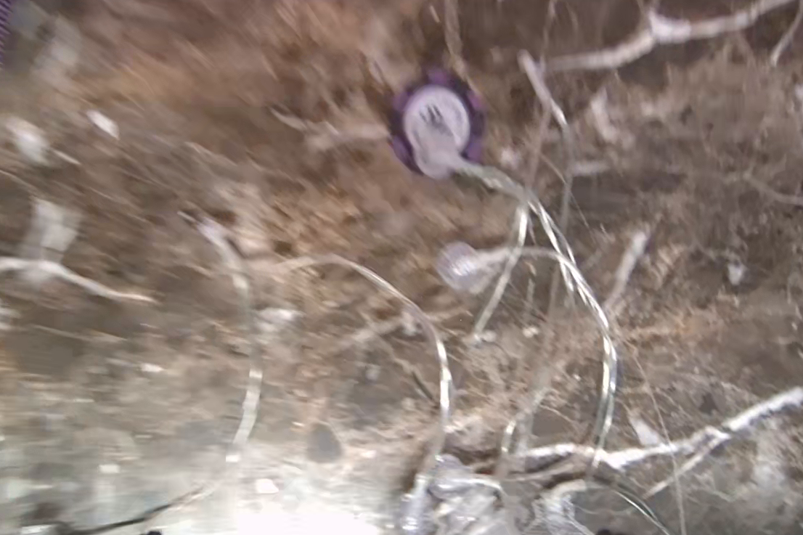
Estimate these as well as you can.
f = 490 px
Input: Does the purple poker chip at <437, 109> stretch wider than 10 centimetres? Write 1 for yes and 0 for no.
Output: 0
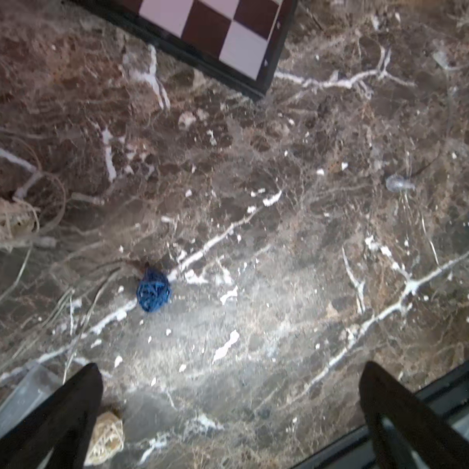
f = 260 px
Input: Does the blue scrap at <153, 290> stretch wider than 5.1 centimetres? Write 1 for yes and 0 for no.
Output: 0
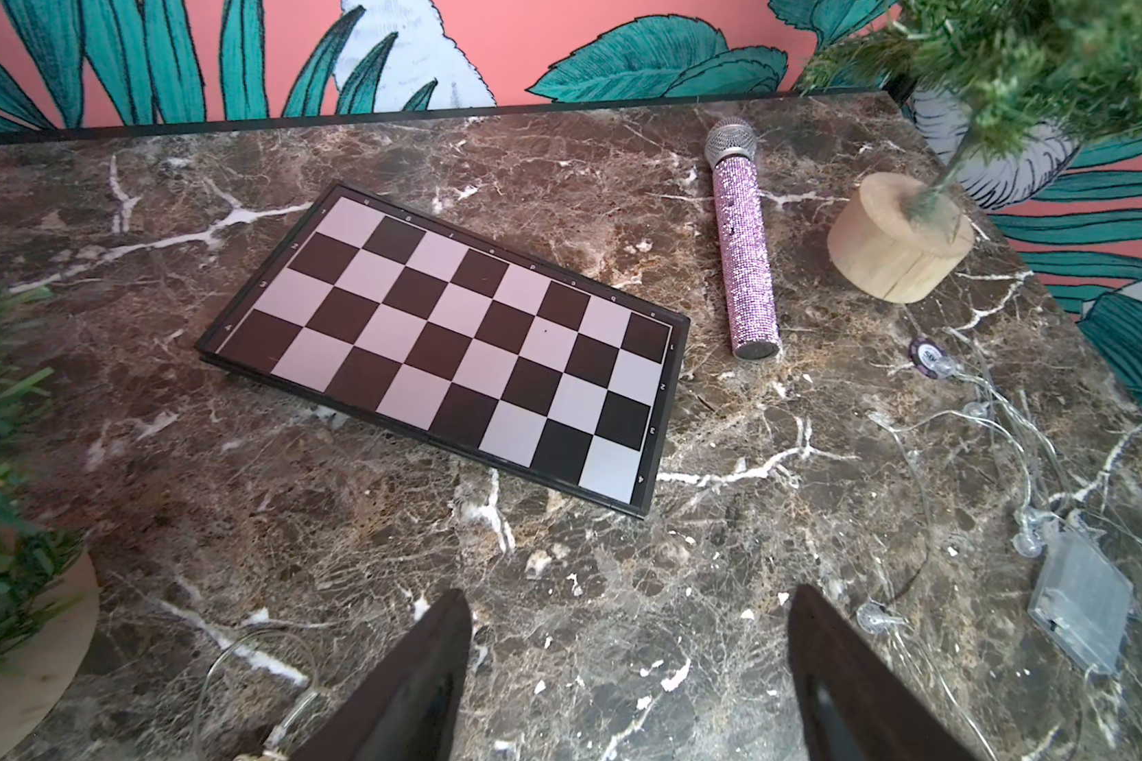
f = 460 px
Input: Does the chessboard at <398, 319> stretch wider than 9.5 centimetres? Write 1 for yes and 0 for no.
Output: 1
